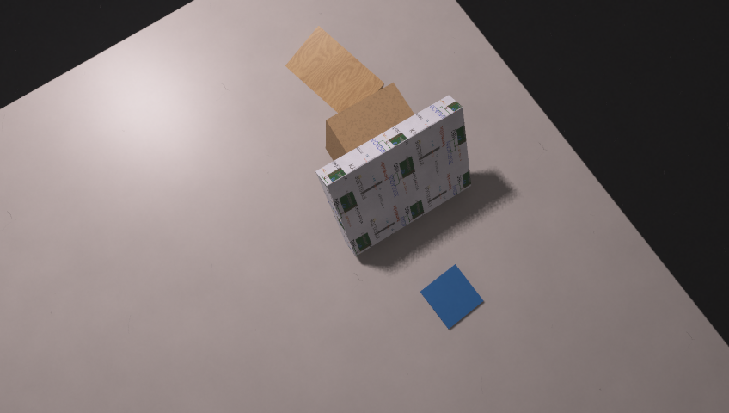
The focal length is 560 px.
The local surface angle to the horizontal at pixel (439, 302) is 0 degrees.
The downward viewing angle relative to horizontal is 77 degrees.
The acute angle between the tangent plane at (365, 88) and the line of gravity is 71 degrees.
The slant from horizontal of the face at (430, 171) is 58 degrees.
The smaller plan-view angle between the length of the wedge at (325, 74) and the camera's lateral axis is 42 degrees.
